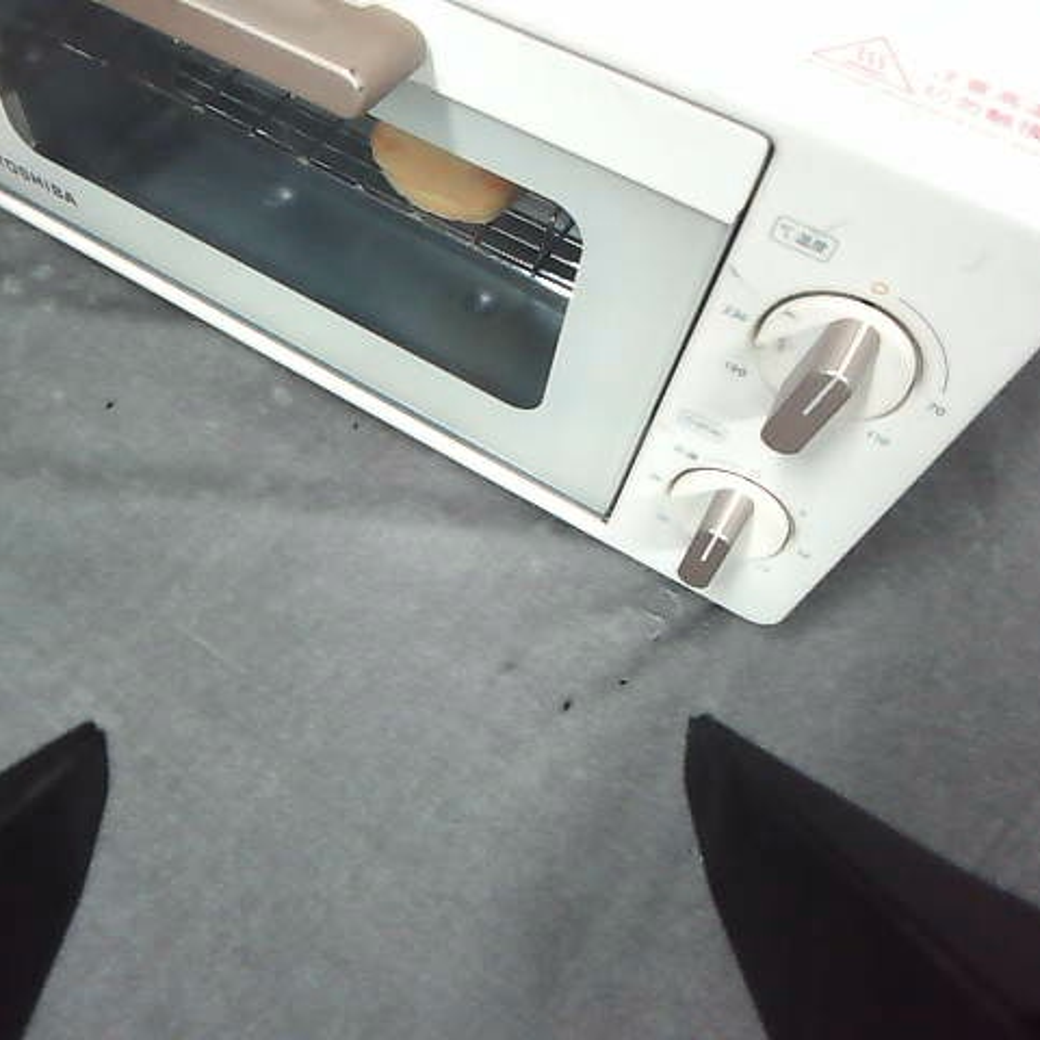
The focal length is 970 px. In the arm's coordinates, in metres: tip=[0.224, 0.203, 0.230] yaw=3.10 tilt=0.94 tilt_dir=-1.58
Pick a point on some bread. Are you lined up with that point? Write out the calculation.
Bread: at (434, 178)
Going straight down, the gripper lands at: (416, 986)
Error right in the picture ≈ 0.007 m
Error up in the picture ≈ 0.199 m
Picture right, in the arm's axes = (cos(yaw), sin(yaw)) = (cos(3.10), sin(3.10)) = (-0.999, 0.042)
Picture up, in the arm's axes = (-sin(yaw), cos(yaw)) = (-0.042, -0.999)
Move = error right · picture right + error up · picture up = 0.007 · (-0.999, 0.042) + 0.199 · (-0.042, -0.999) = (-0.015, -0.199) m
New position = tip + move = (0.224, 0.203) + (-0.015, -0.199) = (0.209, 0.004) m
Length of the move = √((-0.015)² + (-0.199)²) = 0.200 m
Lined up (within 0.02 m)? 0.200 ≥ 0.02, so no
